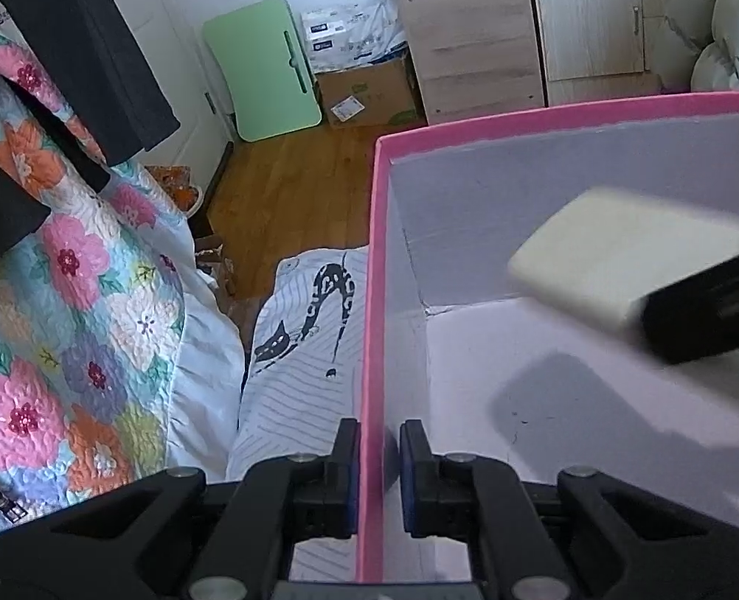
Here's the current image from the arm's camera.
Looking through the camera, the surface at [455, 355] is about 27cm away.
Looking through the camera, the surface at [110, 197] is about 94cm away.
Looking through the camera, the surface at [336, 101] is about 207cm away.
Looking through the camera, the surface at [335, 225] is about 169cm away.
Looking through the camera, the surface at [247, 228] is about 181cm away.
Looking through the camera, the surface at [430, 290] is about 29cm away.
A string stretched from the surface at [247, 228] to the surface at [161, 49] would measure 78cm.
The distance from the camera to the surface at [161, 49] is 179cm.
